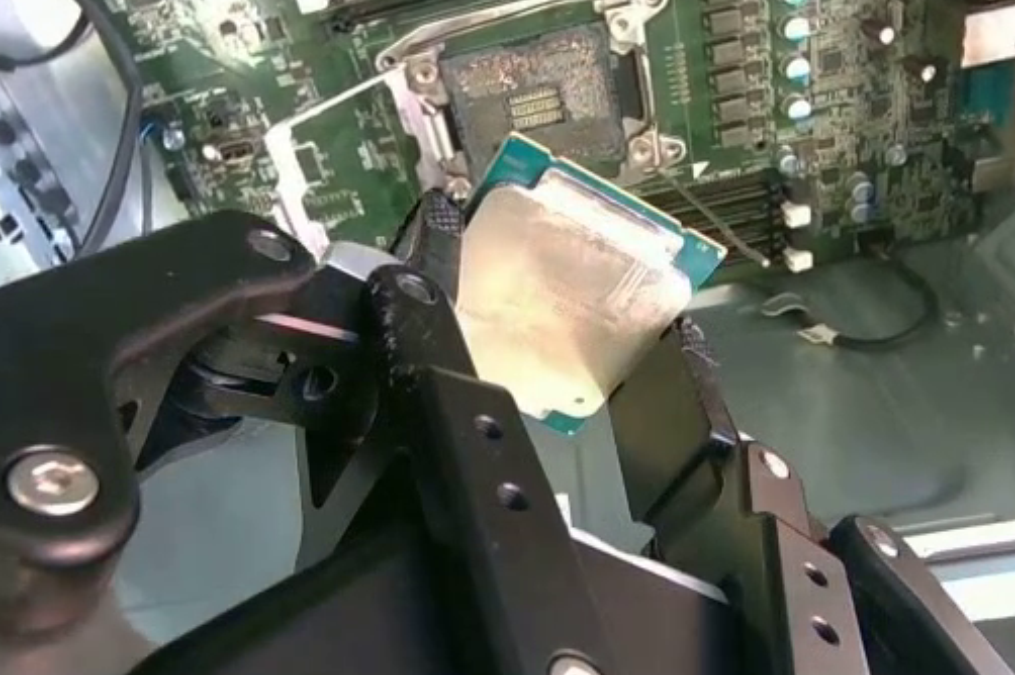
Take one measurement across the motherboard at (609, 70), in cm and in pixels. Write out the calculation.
True span ≈ 30.2 cm
Endpoints: (144, 70), (1011, 70)
Span in the image = 1011 − 144 = 867 px
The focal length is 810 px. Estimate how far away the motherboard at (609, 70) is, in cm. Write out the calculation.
Depth = focal length × true span / span in the image = 810 × 30.2 / 867 = 28.2 cm
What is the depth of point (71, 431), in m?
0.065
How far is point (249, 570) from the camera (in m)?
0.267
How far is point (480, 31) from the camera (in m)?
0.275
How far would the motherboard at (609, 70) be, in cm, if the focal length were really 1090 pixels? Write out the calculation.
Depth = focal length × true span / span in the image = 1090 × 30.2 / 867 = 38.0 cm
